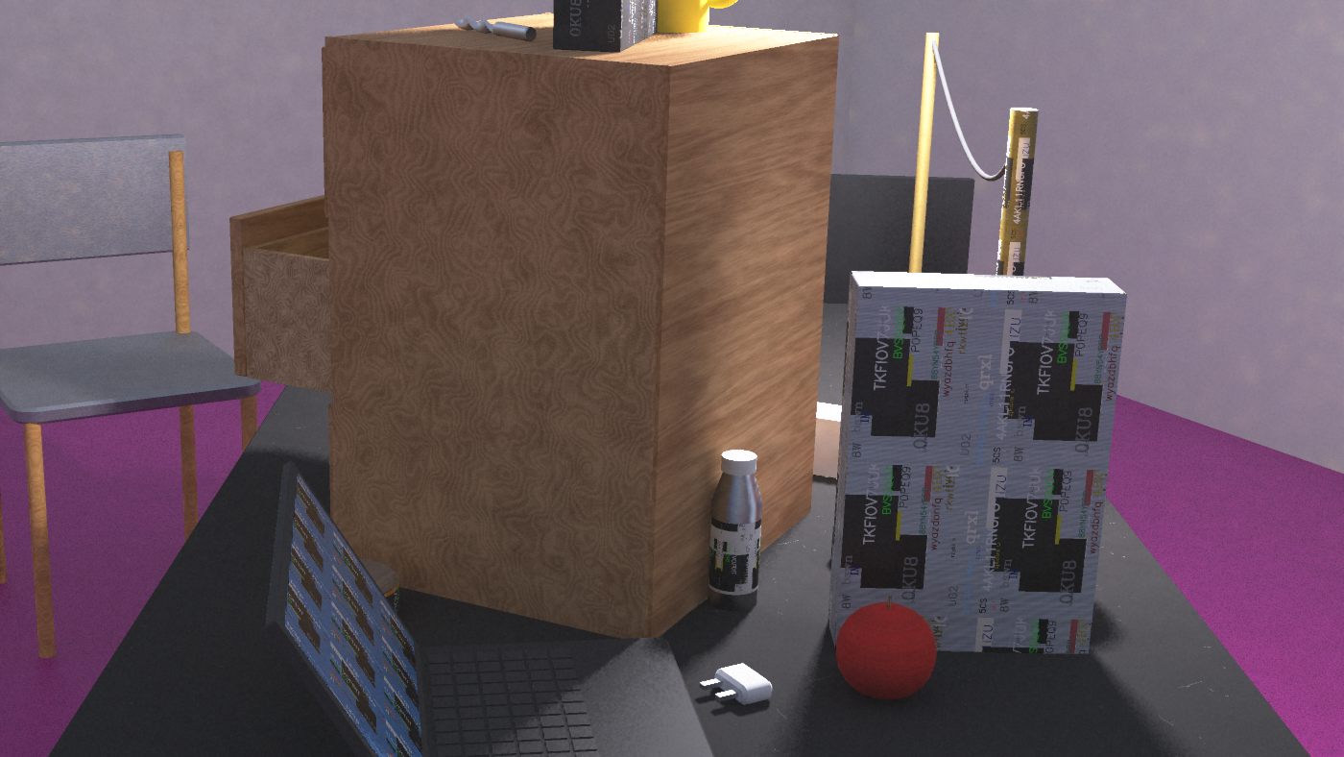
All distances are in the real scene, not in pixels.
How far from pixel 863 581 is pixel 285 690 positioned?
463mm

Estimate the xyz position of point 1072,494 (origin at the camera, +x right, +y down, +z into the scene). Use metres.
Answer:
(0.321, 0.093, 1.416)

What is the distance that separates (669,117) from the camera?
4.364ft

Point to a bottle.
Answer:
(735, 534)

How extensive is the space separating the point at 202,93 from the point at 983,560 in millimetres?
3706

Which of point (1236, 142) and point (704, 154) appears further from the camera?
point (1236, 142)

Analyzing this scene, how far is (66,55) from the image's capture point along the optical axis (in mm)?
4486

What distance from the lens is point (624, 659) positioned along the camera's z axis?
4.552 feet

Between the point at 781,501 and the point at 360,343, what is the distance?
1.436 feet

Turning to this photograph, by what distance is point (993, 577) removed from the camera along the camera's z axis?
1.434m

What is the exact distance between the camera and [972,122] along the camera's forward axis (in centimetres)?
536.1

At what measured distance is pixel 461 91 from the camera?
139.8 cm

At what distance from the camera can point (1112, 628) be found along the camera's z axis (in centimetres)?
150.9

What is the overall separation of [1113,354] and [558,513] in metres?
0.463

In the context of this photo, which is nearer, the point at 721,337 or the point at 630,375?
the point at 630,375

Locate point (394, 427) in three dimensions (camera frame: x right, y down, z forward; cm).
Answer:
(-23.7, 4.1, 150.4)

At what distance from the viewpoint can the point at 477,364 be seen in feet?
4.763

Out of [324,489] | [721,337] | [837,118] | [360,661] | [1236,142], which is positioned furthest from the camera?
[837,118]
